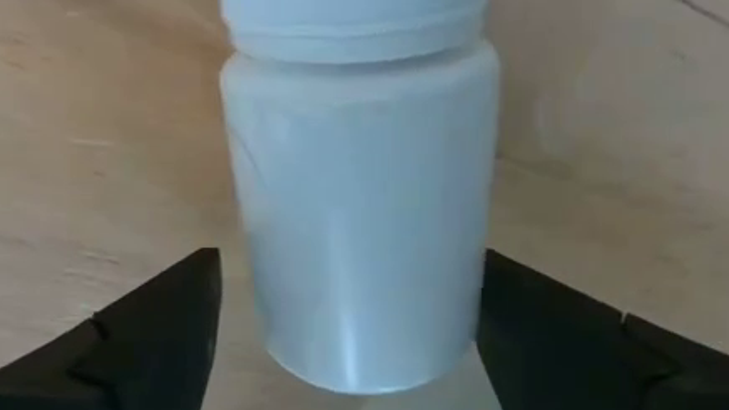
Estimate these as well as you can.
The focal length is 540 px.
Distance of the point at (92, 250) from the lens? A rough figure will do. 0.11 metres.
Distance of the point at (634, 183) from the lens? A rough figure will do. 0.14 metres.
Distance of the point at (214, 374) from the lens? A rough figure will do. 0.13 metres.
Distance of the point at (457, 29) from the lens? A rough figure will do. 0.07 metres.
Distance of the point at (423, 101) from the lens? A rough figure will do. 0.07 metres.
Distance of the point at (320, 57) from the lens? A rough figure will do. 0.07 metres.
